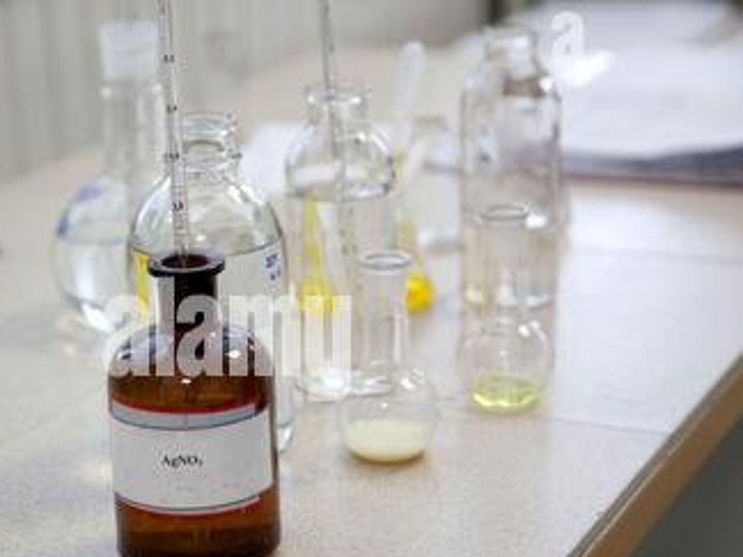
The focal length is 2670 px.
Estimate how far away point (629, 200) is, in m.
1.697
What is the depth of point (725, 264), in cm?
155.6
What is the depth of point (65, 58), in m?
2.047
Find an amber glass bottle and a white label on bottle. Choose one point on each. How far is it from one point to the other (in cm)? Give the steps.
Amber glass bottle: at (193, 434), depth ≈ 114.8 cm
White label on bottle: at (191, 459), depth ≈ 115.0 cm
Gap across the image ≈ 1.1 cm
Depth gap = 115.0 - 114.8 = 0.2 cm
Distance = sqrt(gap across the image^2 + depth gap^2) = sqrt(1.1^2 + 0.2^2) = 1.1 cm
